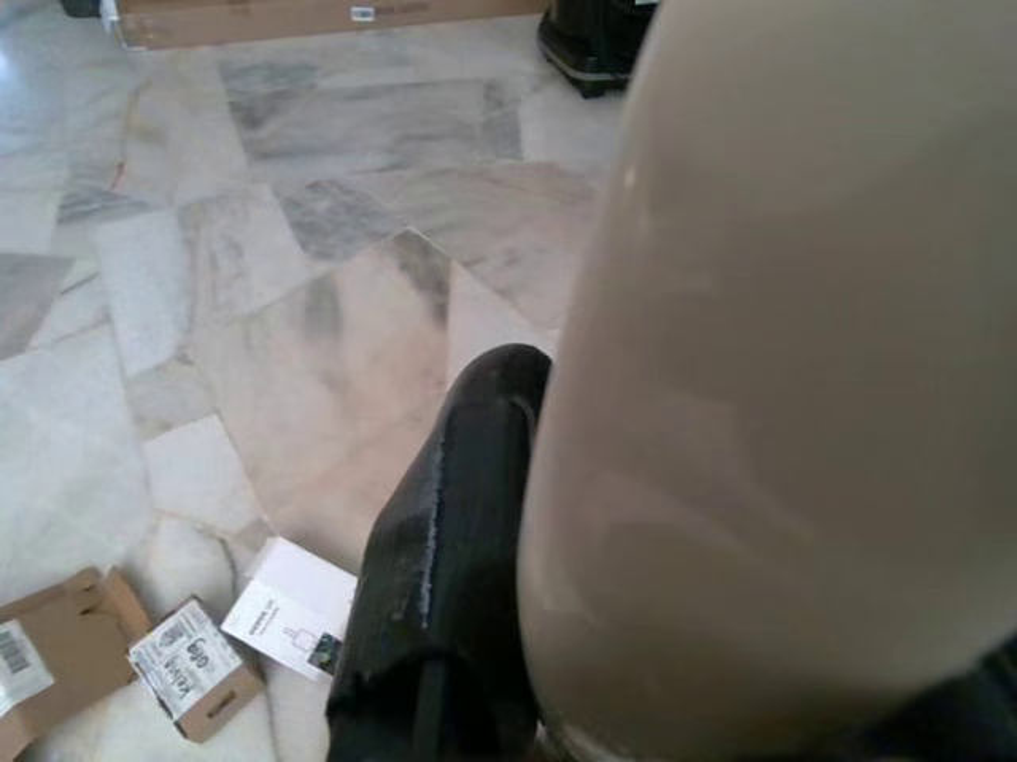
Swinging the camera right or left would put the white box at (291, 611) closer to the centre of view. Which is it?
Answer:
Left
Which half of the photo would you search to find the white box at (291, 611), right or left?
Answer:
Left
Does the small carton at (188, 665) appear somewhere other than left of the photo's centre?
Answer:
No
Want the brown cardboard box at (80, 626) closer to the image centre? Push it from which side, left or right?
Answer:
Left
